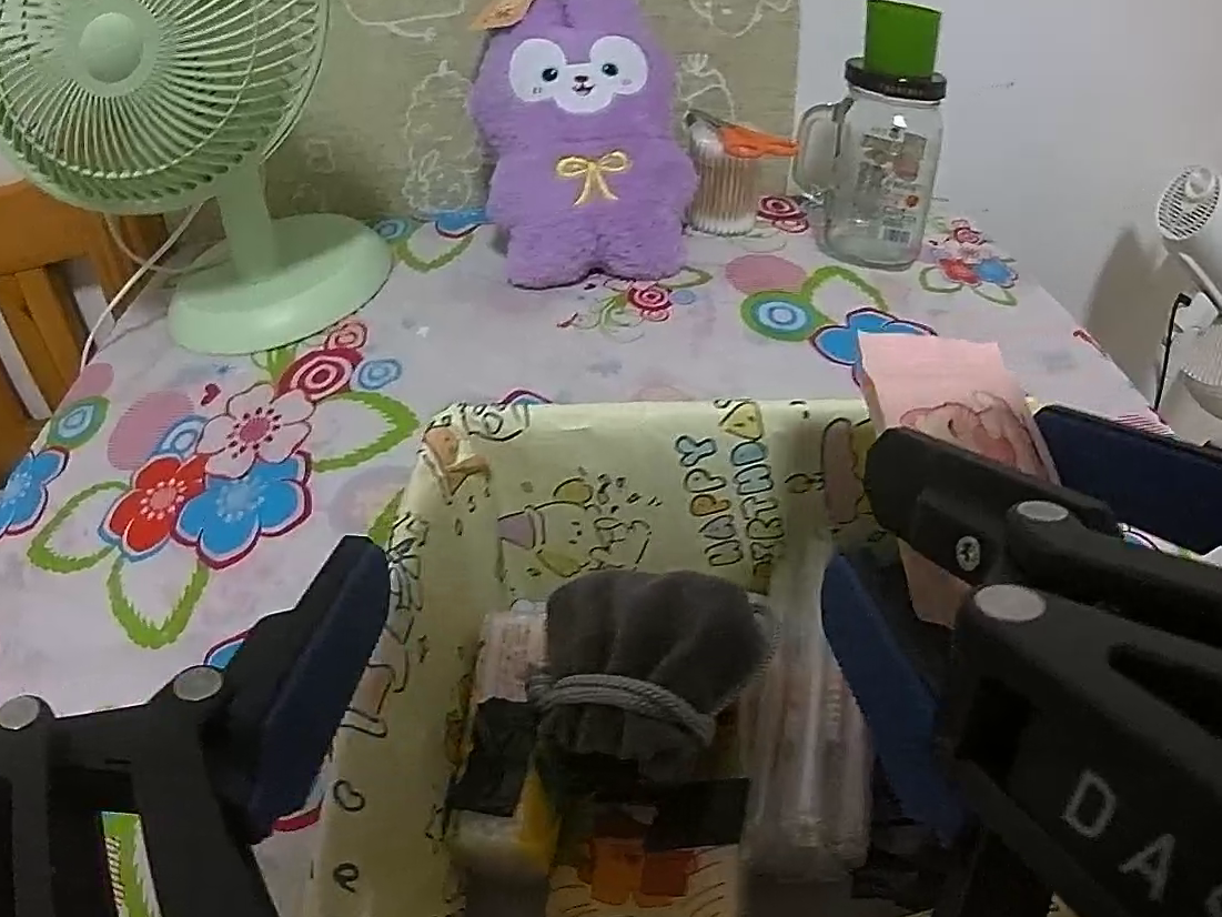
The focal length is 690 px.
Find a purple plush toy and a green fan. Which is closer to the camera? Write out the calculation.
Purple plush toy: pixel (572, 99), depth ≈ 41.6 cm
Green fan: pixel (147, 18), depth ≈ 23.9 cm
Comparison: 23.9 < 41.6
Answer: green fan
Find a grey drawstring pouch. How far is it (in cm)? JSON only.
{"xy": [646, 655], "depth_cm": 14.8}
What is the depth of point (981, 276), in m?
0.458
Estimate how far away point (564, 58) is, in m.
0.421
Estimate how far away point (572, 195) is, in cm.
42.0
